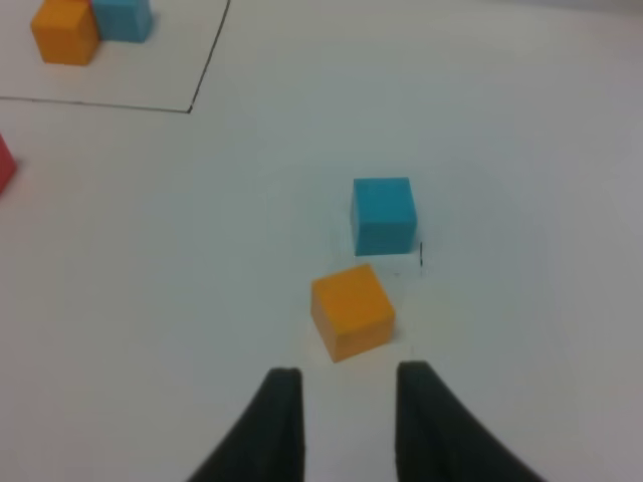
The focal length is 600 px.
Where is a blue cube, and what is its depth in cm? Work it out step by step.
Location: (385, 215)
Edges: (385, 178), (385, 254)
Span in pixels = 254 - 178 = 76 px
Real span: about 5.5 cm
Depth = focal length * real span / span in pixels = 600 * 5.5 / 76 = 43.4 cm
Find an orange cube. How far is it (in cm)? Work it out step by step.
Location: (353, 309)
Edges: (337, 272), (367, 350)
Span in pixels = sqrt((367 - 337)^2 + (350 - 272)^2) = 84 px
Real span: about 5.3 cm
Depth = focal length * real span / span in pixels = 600 * 5.3 / 84 = 37.9 cm
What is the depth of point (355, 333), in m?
0.37
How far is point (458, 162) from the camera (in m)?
0.51
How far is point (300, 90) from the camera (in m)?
0.56
